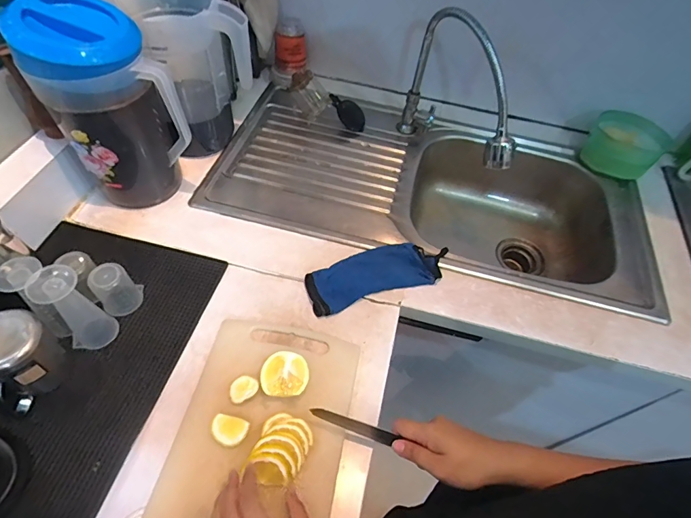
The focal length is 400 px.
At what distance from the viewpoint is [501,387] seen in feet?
2.766

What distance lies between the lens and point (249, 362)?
56.7 cm

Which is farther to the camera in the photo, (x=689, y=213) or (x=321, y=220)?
(x=689, y=213)

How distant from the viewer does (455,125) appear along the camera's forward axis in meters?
0.930

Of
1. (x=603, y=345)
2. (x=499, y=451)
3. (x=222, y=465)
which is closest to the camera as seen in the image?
(x=499, y=451)

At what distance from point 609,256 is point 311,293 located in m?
0.641

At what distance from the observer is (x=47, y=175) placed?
25.67 inches

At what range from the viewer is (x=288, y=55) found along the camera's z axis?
0.910 m

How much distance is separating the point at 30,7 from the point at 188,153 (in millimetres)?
310

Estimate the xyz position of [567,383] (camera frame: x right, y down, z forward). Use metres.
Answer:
(0.430, 0.241, 0.770)

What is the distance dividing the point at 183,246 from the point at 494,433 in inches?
34.83

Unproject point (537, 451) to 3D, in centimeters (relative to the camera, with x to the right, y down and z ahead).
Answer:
(21.1, 21.2, 43.7)

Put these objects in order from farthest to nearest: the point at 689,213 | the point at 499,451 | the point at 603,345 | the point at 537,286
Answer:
the point at 689,213 > the point at 537,286 > the point at 603,345 > the point at 499,451

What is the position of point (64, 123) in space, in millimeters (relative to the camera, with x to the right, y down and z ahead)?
(-412, -198, 598)

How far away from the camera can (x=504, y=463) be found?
16.90 inches

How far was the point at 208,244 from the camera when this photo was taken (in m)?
0.692

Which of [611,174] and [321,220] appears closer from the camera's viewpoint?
[321,220]

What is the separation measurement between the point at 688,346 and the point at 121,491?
2.772 feet

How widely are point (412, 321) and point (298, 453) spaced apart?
276mm

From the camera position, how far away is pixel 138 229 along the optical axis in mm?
693

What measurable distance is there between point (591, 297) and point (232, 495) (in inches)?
24.42

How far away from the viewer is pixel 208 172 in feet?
2.589

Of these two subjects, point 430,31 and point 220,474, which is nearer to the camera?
point 220,474
